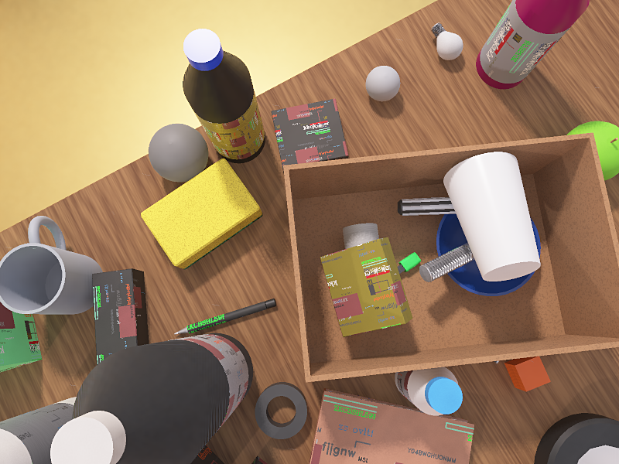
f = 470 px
Depth estimate for the box located at column 309, row 133, please.
A. 32.6 in B. 21.7 in C. 14.4 in

B

Depth estimate for the spot at column 102, row 298, please.
A. 37.2 in B. 20.0 in

B

Depth estimate for the mug located at column 42, row 275, please.
A. 21.1 in B. 41.7 in

A

Depth estimate for the bulb located at column 447, row 42, please.
A. 10.9 in B. 22.4 in

B

Depth estimate for the sponge located at column 202, row 214, please.
A. 20.6 in B. 45.0 in

A

Depth estimate for the spot at column 491, row 107, please.
A. 13.4 in B. 23.1 in

B

